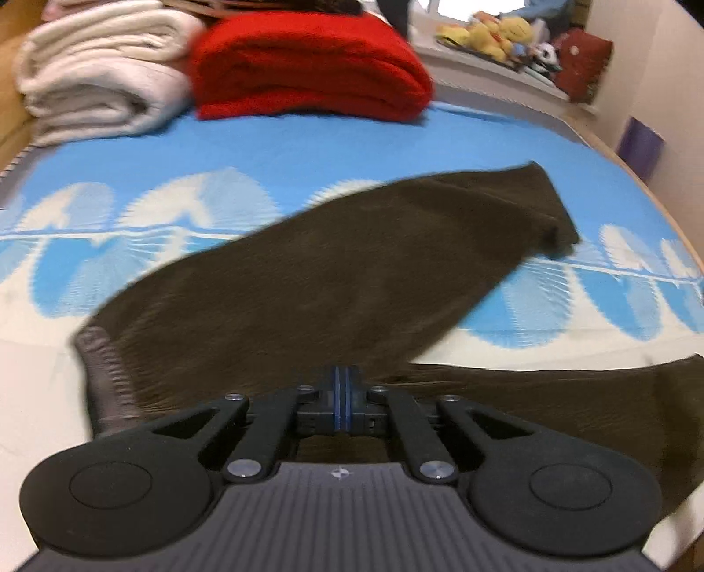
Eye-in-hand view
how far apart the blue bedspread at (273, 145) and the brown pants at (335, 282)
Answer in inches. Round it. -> 15
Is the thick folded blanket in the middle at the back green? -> No, that folded blanket is red.
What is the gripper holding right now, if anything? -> Nothing that I can see.
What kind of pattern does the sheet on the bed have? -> It has large rounded, fan-like shapes in blue and white.
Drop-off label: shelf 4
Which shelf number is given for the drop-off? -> Shelf 4
